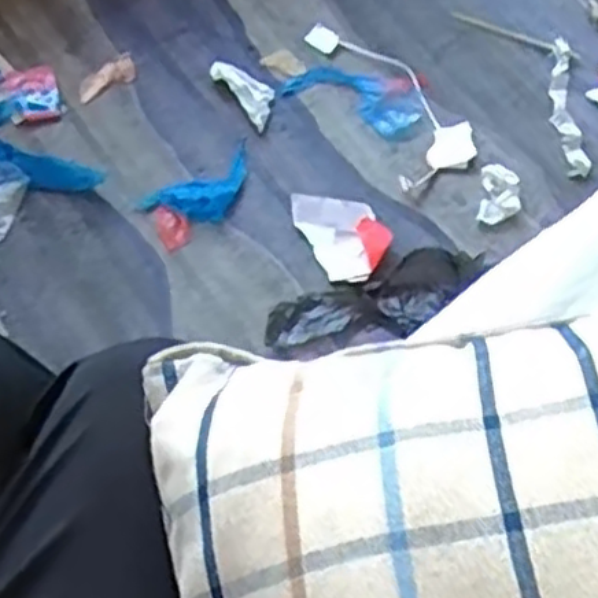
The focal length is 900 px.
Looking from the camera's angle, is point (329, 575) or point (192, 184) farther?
point (192, 184)

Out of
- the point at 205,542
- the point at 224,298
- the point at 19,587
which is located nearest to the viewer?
the point at 205,542

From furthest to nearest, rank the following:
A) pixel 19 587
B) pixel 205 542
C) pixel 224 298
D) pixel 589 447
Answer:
pixel 224 298, pixel 19 587, pixel 205 542, pixel 589 447

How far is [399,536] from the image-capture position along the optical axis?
1.063ft

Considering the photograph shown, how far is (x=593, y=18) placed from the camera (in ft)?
3.672

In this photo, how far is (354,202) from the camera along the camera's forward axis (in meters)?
1.047

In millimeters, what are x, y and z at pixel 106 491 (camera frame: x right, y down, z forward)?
(-89, 89, 420)

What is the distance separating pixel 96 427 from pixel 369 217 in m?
0.647

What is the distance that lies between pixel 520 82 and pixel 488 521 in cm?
88.4

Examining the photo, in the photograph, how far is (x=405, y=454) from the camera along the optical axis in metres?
0.340

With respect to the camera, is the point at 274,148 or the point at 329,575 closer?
the point at 329,575

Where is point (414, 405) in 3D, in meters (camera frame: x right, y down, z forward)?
(0.046, 0.042, 0.358)

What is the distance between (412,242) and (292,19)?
345mm

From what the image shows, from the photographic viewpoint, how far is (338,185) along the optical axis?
1.070 meters

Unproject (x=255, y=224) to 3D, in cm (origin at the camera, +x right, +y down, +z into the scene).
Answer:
(-5.0, -8.7, 104.8)

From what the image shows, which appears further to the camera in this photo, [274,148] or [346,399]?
[274,148]

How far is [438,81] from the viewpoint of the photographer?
3.632ft

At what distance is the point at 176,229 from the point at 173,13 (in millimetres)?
297

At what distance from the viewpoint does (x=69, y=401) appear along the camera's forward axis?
1.555ft

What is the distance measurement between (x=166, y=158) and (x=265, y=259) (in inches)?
7.01

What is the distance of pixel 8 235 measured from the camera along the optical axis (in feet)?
3.376

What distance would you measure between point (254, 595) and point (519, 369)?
137 mm

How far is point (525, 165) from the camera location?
1069mm
